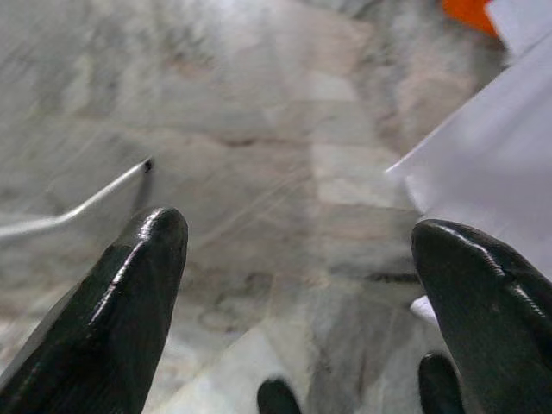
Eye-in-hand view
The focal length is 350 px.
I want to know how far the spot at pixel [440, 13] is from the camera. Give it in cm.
about 92.9 centimeters

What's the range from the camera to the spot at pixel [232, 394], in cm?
about 60.5 centimeters

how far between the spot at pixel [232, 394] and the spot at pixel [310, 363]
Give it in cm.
about 14.9 centimeters

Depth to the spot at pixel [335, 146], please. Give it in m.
about 0.797 meters

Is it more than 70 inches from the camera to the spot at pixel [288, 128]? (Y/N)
N

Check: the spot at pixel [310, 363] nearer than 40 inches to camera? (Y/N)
Y

